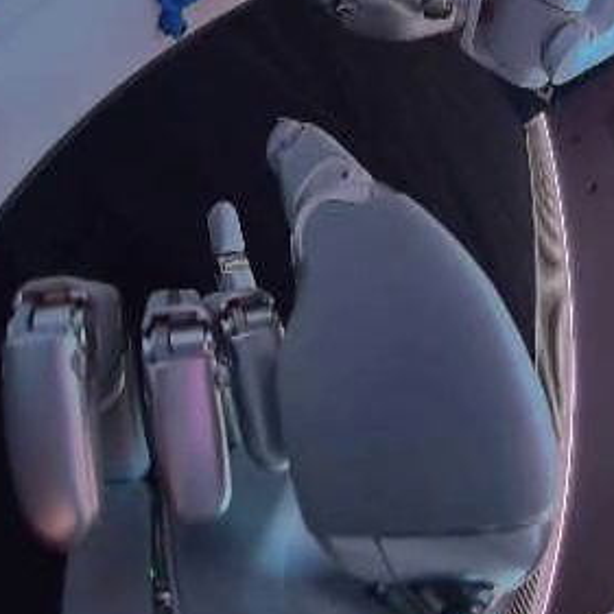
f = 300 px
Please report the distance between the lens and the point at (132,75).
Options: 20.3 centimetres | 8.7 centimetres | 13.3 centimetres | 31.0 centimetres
20.3 centimetres
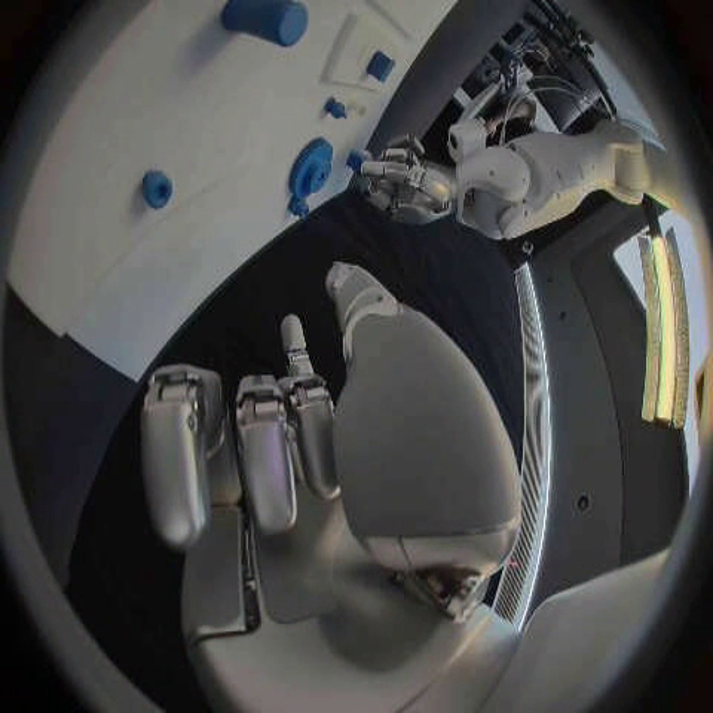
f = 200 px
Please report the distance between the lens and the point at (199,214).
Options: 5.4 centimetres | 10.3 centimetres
10.3 centimetres
